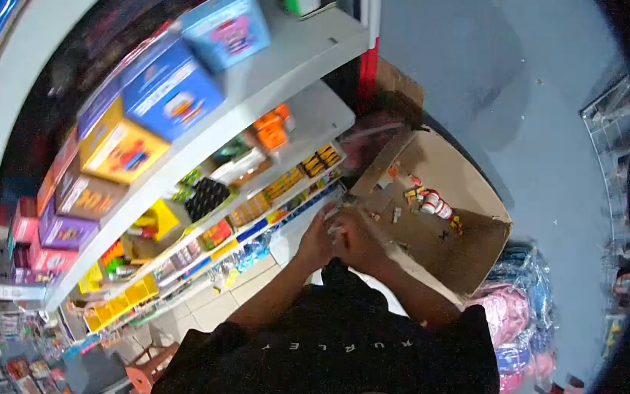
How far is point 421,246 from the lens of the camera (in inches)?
36.20

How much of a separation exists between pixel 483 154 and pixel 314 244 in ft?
2.160

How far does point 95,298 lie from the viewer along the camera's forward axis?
398 millimetres

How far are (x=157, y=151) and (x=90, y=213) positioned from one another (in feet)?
0.426

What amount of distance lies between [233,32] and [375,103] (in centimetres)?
79.4

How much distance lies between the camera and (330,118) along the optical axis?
1.570ft

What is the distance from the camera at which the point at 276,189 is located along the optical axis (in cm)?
75.8

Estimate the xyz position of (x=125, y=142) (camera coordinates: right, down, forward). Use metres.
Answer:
(-0.188, -0.054, 0.174)

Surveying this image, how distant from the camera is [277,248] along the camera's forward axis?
1287mm

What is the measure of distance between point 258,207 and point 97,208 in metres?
0.574

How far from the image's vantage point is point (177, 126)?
0.692 feet

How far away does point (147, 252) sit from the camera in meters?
0.414

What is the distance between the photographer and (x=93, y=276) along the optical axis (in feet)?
1.180

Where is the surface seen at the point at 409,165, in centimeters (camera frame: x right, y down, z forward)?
(40.7, -12.9, 93.7)

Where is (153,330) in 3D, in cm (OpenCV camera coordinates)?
(-128.9, 114.1, 136.6)

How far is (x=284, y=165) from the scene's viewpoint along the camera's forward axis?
1.640 feet
